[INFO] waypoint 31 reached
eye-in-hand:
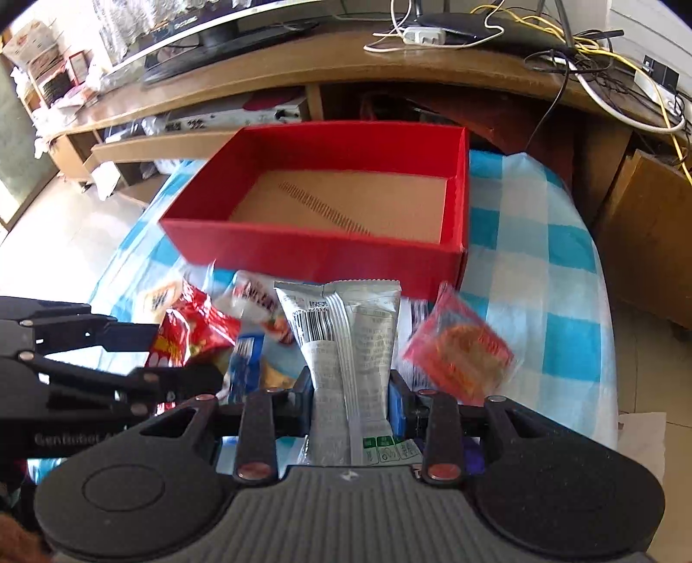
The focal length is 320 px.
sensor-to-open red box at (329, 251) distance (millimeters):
245
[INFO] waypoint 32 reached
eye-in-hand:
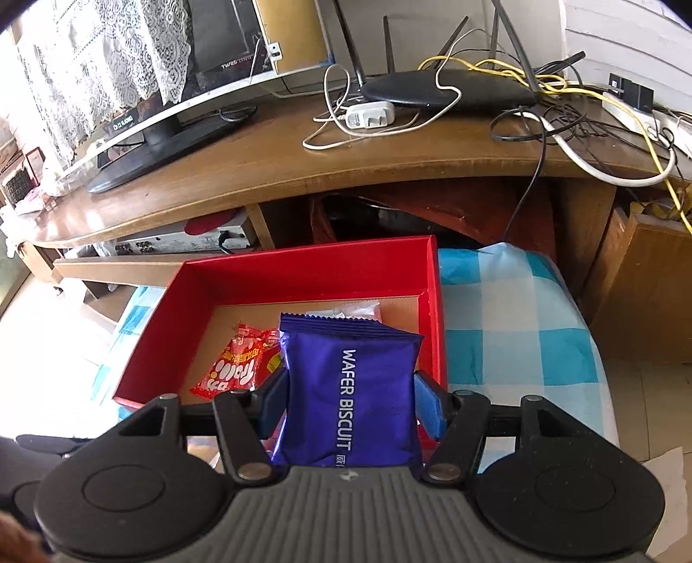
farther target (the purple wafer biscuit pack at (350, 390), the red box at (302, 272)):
red box
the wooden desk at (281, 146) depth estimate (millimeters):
356
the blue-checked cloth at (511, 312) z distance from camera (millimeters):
281
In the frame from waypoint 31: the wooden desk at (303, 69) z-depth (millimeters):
303
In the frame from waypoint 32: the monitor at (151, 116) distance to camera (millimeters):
457
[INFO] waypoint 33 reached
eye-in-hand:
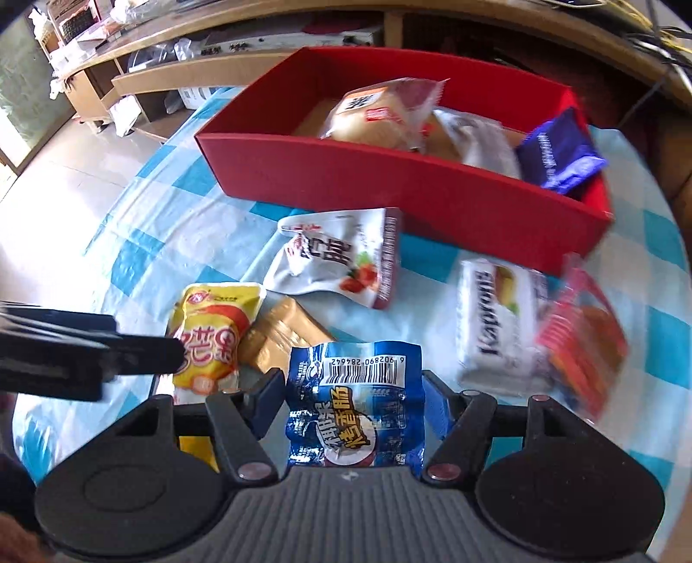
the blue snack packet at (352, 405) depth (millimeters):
128
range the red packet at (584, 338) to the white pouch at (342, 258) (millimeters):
153
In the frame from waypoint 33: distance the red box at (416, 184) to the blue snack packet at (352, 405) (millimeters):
125
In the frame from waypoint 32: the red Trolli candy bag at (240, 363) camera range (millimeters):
296
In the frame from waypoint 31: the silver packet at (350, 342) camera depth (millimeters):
130
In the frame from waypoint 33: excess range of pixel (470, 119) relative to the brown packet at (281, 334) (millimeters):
39
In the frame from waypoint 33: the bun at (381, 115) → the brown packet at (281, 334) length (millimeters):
153
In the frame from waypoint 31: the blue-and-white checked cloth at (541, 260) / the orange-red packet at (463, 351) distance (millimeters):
144
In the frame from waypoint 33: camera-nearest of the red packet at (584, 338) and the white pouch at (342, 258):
red packet
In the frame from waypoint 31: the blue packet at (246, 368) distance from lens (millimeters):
235
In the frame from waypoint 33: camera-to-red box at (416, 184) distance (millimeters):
175
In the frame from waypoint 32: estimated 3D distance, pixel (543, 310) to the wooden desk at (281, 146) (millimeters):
344
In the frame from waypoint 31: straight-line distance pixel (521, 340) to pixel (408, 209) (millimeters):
177
